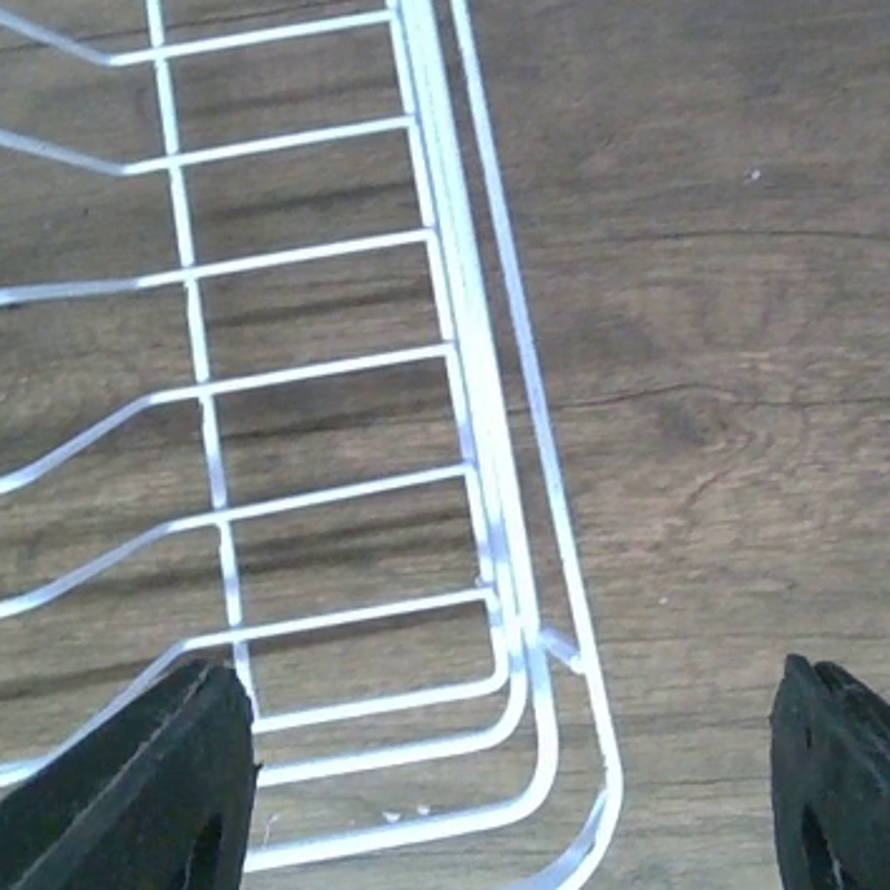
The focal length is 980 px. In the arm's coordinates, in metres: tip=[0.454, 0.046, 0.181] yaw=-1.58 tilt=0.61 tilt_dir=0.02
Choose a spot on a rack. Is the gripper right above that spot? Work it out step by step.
Rack: at (413, 775)
Spot straight below the gripper: (519, 634)
Gap right in the picture ≈ -0.028 m
Gap up in the picture ≈ -0.043 m
Picture right, in the arm's axes = (cos(yaw), sin(yaw)) = (cos(-1.58), sin(-1.58)) = (-0.009, -1.000)
Picture up, in the arm's axes = (-sin(yaw), cos(yaw)) = (1.000, -0.009)
Move = gap right × picture right + gap up × picture up = -0.028 × (-0.009, -1.000) + (-0.043) × (1.000, -0.009) = (-0.043, 0.028) m
Goal = tip + move = (0.454, 0.046) + (-0.043, 0.028) = (0.411, 0.074) m
Distance to move = √((-0.043)² + 0.028²) = 0.051 m
Lined up (within 0.02 m)? 0.051 ≥ 0.02, so no
